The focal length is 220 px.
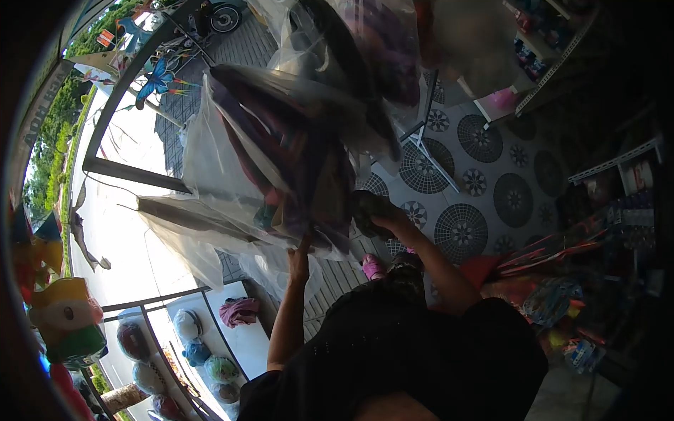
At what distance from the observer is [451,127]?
1.286 metres

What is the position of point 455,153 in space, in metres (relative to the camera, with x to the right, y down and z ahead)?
(0.792, -0.386, 1.267)

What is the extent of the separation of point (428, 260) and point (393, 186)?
926mm

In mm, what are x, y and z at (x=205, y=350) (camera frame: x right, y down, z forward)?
(-898, 945, 1042)

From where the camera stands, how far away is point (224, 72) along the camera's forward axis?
215mm

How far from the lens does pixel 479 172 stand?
1.224m

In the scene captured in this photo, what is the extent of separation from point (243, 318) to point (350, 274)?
0.905m

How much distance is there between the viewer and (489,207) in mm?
1180

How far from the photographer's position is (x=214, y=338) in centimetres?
107.1

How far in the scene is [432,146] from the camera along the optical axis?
1.291m

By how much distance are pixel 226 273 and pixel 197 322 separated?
28.11 inches

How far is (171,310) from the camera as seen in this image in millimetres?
1165

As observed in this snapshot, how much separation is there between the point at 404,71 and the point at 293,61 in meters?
0.221

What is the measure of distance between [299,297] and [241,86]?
16.46 inches

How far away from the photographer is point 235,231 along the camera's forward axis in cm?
38.4

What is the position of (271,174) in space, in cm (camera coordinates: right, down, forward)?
(-11.0, -6.1, 35.2)

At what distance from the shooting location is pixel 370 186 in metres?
1.309
